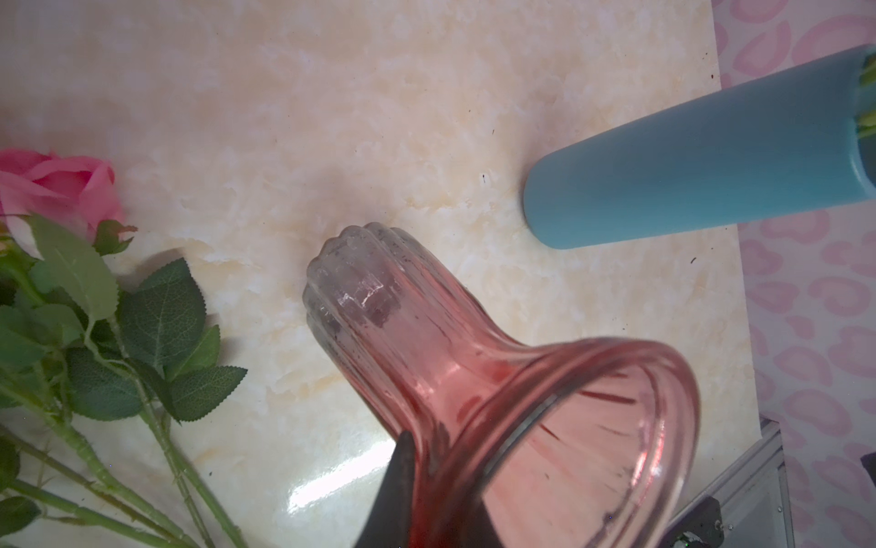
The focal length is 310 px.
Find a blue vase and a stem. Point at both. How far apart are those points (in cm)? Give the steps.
Blue vase: pixel (753, 153), depth ≈ 17.0 cm
Stem: pixel (89, 516), depth ≈ 18.6 cm
Difference in the image plane ≈ 43.6 cm
Depth difference = 18.6 - 17.0 = 1.6 cm
Total distance = sqrt(difference in the image plane^2 + depth difference^2) = sqrt(43.6^2 + 1.6^2) = 43.6 cm
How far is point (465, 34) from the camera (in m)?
0.310
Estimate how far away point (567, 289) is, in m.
0.364
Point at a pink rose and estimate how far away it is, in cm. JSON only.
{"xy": [62, 189], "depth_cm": 15.9}
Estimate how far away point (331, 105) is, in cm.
26.3
